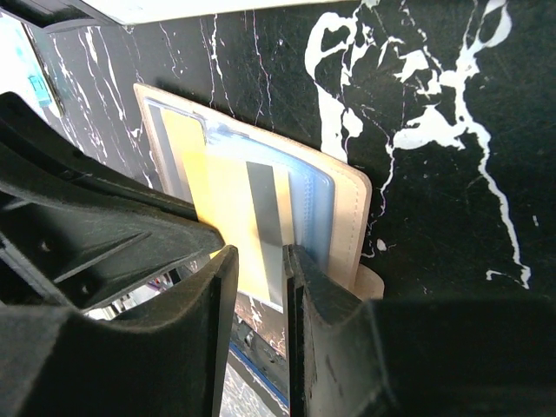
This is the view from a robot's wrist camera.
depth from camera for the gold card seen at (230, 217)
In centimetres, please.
16.5 centimetres
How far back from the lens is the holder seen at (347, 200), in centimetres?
11.3 centimetres
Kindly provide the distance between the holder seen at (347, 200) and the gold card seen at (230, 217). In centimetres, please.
7.0 centimetres
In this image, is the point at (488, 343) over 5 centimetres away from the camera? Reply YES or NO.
NO
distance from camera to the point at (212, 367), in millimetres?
90 millimetres
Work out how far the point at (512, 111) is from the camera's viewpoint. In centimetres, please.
7.2 centimetres
